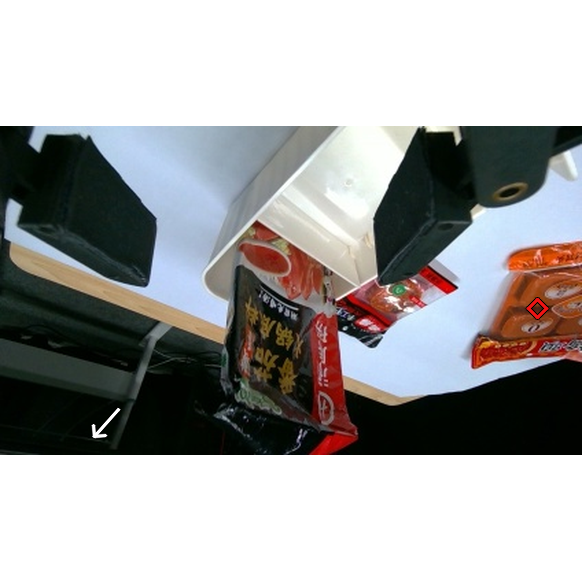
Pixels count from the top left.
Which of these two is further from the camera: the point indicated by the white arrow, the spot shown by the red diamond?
point indicated by the white arrow

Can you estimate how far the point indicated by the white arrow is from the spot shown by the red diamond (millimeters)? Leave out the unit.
1904

